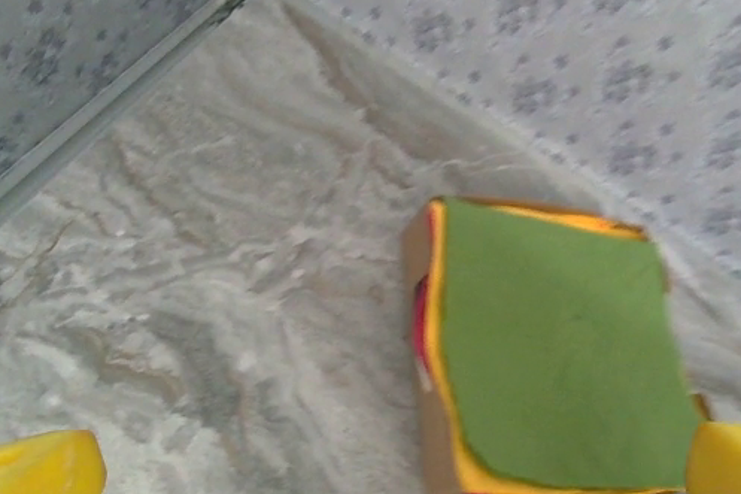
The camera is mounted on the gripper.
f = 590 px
1. To get my fingers lined up with the green napkins at (555,345), which way and how far do I move sideways?
116 mm to the right
2. Would a 200 mm advance of the TCP along its approach vector fall short of the green napkins at (555,345)?
yes
